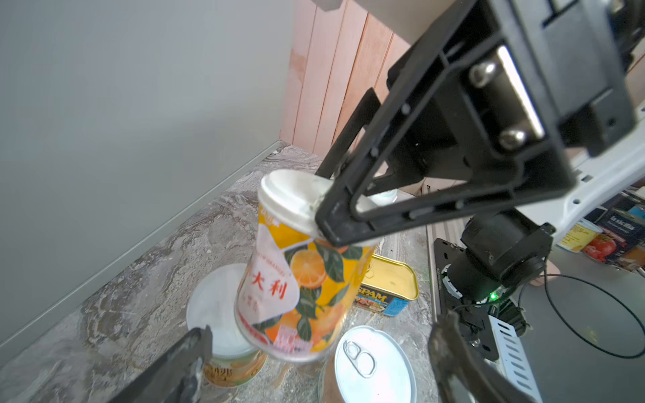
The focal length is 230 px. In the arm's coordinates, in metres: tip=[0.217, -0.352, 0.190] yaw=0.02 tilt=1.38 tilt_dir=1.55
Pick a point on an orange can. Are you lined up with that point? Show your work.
Orange can: at (300, 289)
Spot straight below the gripper: (307, 355)
Error right in the image ≈ -0.009 m
Error up in the image ≈ 0.014 m
Image right, in the arm's axes = (cos(yaw), sin(yaw)) = (cos(0.02), sin(0.02)) = (1.000, 0.020)
Image up, in the arm's axes = (-sin(yaw), cos(yaw)) = (-0.020, 1.000)
Move = error right × image right + error up × image up = -0.009 × (1.000, 0.020) + 0.014 × (-0.020, 1.000) = (-0.009, 0.014) m
Goal = tip + move = (0.217, -0.352) + (-0.009, 0.014) = (0.208, -0.338) m
Distance to move = √((-0.009)² + 0.014²) = 0.017 m
Lined up (within 0.02 m)? 0.017 < 0.02, so yes
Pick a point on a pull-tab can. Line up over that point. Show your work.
Pull-tab can: at (370, 362)
Spot straight below the gripper: (307, 355)
Error right in the image ≈ 0.077 m
Error up in the image ≈ 0.038 m, after correcting for the viewing angle (in raw pixels, the point is below the landing spot)
Image right, in the arm's axes = (cos(yaw), sin(yaw)) = (cos(0.02), sin(0.02)) = (1.000, 0.020)
Image up, in the arm's axes = (-sin(yaw), cos(yaw)) = (-0.020, 1.000)
Move = error right × image right + error up × image up = 0.077 × (1.000, 0.020) + 0.038 × (-0.020, 1.000) = (0.076, 0.040) m
Goal = tip + move = (0.217, -0.352) + (0.076, 0.040) = (0.293, -0.312) m
Distance to move = √(0.076² + 0.040²) = 0.086 m
Already lined up (within 0.02 m)? 0.086 ≥ 0.02, so no
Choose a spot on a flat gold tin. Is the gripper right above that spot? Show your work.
Flat gold tin: at (387, 286)
Spot straight below the gripper: (307, 355)
Error right in the image ≈ 0.122 m
Error up in the image ≈ 0.126 m
Image right, in the arm's axes = (cos(yaw), sin(yaw)) = (cos(0.02), sin(0.02)) = (1.000, 0.020)
Image up, in the arm's axes = (-sin(yaw), cos(yaw)) = (-0.020, 1.000)
Move = error right × image right + error up × image up = 0.122 × (1.000, 0.020) + 0.126 × (-0.020, 1.000) = (0.119, 0.128) m
Goal = tip + move = (0.217, -0.352) + (0.119, 0.128) = (0.336, -0.224) m
Distance to move = √(0.119² + 0.128²) = 0.175 m
Lined up (within 0.02 m)? 0.175 ≥ 0.02, so no
